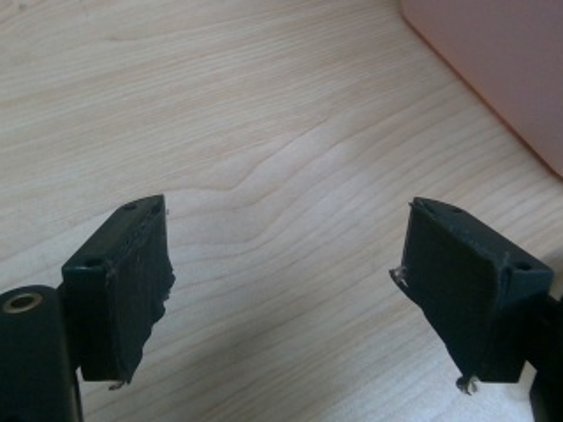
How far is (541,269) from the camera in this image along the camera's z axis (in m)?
0.071

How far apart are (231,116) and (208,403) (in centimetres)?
12.3

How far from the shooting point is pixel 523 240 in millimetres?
167

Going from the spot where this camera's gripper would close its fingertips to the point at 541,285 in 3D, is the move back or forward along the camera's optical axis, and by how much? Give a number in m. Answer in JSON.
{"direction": "back", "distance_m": 0.042}

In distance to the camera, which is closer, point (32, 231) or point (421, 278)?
point (421, 278)

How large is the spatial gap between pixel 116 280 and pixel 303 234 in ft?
0.323

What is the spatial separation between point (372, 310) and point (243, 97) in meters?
0.115

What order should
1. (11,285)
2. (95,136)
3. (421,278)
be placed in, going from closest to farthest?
(421,278)
(11,285)
(95,136)

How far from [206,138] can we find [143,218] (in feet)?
0.319

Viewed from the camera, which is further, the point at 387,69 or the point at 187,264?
the point at 387,69

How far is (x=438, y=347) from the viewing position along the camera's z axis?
14.4cm

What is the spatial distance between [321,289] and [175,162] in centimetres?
8.4

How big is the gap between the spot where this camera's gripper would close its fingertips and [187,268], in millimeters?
54

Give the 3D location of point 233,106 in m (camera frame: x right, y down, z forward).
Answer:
(-0.024, -0.051, 0.185)

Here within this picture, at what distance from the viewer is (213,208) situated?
0.527ft

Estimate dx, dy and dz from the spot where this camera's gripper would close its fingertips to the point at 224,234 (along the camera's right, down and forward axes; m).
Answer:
(-0.024, 0.002, 0.042)

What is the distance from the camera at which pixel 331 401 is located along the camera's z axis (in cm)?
13.3

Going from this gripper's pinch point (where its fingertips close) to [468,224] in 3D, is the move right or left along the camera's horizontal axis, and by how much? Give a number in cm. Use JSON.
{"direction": "right", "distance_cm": 4.1}

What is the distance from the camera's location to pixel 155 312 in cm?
8.8

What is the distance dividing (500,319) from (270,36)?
183 mm

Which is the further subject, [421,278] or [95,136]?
[95,136]

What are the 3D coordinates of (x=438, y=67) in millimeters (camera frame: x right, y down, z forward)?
(82, -75, 206)

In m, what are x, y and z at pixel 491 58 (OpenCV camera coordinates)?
(0.096, -0.070, 0.183)

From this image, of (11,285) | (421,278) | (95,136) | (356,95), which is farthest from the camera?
(356,95)

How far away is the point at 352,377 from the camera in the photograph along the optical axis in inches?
5.40

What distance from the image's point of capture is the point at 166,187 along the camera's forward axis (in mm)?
163

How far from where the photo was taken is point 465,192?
0.174 m
